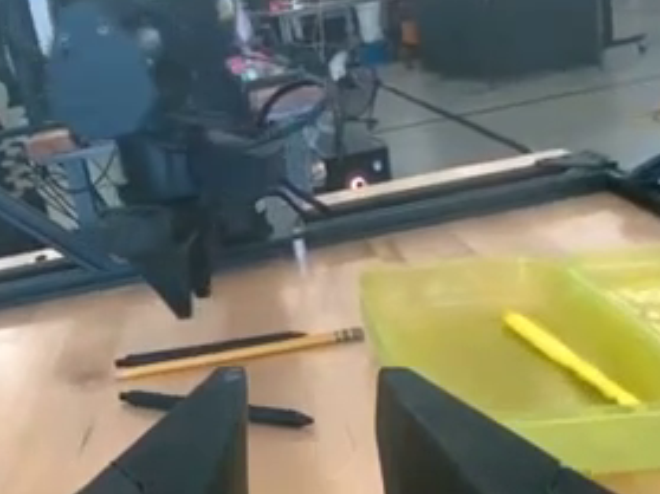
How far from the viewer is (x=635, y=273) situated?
558mm

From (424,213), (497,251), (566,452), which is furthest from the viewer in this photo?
(424,213)

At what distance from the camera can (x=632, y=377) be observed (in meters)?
0.446

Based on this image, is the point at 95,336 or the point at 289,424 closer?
the point at 289,424

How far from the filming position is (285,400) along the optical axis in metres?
0.483

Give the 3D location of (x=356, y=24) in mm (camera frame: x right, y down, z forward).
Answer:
(152, -1470, 5143)

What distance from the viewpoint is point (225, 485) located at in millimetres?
73

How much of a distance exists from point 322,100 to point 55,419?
0.304 meters

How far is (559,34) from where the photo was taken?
531.0 centimetres

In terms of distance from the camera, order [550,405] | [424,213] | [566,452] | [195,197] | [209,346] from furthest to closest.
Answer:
[424,213]
[209,346]
[195,197]
[550,405]
[566,452]

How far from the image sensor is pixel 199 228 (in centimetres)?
51.6

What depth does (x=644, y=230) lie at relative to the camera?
0.673 meters

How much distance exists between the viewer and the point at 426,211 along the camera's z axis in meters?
0.772

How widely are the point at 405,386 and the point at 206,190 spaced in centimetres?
42.4

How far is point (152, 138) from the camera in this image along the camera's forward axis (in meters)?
0.463

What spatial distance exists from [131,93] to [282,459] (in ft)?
0.733

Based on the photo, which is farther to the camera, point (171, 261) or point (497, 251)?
point (497, 251)

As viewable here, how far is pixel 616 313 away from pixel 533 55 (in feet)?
17.004

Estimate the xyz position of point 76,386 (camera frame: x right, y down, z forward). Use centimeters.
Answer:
(-18.8, 10.3, 54.0)

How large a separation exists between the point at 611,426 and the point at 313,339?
25.0 cm

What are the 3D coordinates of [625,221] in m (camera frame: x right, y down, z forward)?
(0.257, -0.022, 0.698)

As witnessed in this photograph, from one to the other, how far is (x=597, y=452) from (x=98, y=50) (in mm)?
329

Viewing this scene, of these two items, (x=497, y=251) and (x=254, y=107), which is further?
(x=497, y=251)
